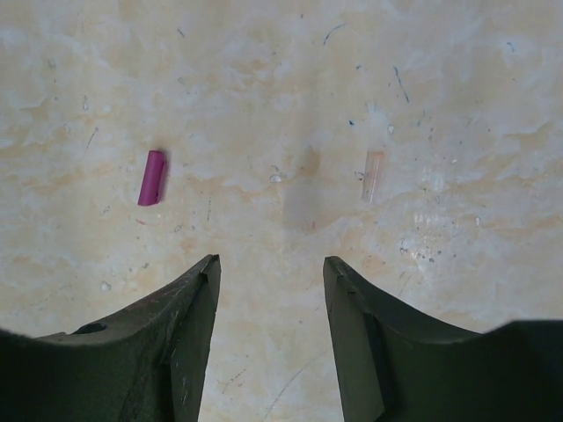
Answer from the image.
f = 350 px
Query: How long does the purple pen cap measure from end to end? Report lengths in meters.
Result: ~0.041 metres
